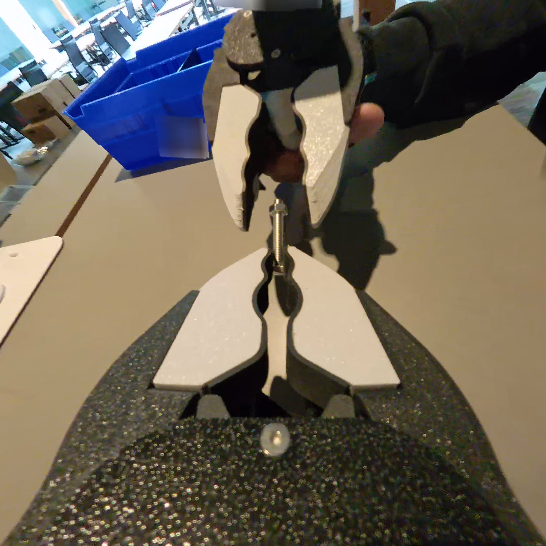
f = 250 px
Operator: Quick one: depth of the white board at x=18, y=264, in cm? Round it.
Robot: 36 cm from the camera.
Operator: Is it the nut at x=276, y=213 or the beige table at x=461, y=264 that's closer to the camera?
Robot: the nut
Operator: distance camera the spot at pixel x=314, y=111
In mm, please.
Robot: About 138 mm from the camera.
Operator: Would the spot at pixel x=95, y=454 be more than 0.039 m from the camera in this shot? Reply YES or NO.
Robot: YES
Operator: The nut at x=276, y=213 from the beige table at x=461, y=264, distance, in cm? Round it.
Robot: approx 15 cm
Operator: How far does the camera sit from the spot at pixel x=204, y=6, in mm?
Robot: I'd estimate 4271 mm.
